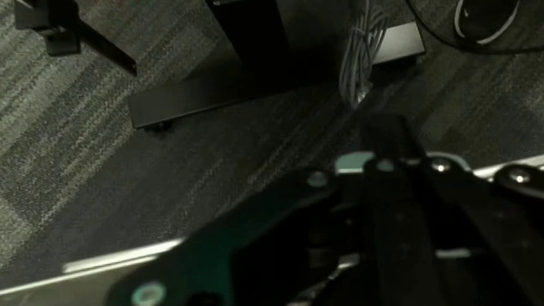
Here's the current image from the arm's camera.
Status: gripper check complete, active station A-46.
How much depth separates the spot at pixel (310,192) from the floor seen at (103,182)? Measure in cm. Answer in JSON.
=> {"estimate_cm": 92.5}
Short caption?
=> Gripper above a carpeted floor
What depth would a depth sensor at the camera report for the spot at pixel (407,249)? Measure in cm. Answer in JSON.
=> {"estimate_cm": 8.5}
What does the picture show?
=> A dim view past a dark gripper with screws shows a patterned grey carpet, a black stand's foot, a bundle of grey cable and a dark object with a pale rim at the top right.
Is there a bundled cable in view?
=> Yes, a grey cable is bundled near the black stand.
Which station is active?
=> The active station is A-46.
